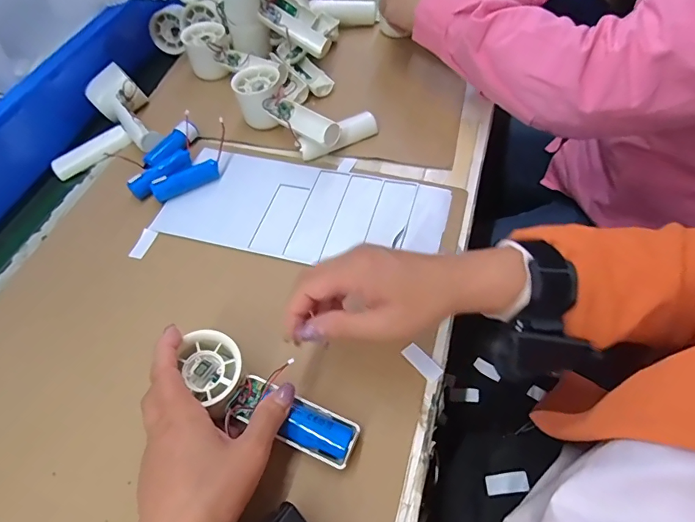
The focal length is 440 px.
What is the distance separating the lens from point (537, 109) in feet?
1.420

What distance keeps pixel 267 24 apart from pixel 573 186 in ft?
1.579

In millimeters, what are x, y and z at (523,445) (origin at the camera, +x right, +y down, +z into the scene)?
(156, 164, 394)

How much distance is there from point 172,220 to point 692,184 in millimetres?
575

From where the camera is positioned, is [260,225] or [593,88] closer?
[593,88]

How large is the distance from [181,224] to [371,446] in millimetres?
289

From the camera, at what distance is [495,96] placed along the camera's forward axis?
472 mm

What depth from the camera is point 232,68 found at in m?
0.579

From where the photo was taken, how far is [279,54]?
1.949 ft

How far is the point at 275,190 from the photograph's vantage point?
489 millimetres

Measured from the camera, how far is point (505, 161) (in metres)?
0.781

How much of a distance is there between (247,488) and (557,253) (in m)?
0.255

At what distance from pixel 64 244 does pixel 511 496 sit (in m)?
0.511

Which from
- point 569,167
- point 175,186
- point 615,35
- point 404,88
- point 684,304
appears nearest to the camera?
point 684,304

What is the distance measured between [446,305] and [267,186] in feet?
0.903

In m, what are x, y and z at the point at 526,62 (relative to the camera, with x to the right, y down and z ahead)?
(0.167, -0.186, 0.416)

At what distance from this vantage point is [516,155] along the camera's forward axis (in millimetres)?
769

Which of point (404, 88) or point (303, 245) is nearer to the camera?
point (303, 245)

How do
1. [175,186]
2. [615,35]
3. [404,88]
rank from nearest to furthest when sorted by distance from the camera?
[615,35], [175,186], [404,88]

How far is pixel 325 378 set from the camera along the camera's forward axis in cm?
36.4

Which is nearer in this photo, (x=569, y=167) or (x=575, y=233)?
(x=575, y=233)

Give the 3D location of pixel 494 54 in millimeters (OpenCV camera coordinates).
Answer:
(146, -204, 439)

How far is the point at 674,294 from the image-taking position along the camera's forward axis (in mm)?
298
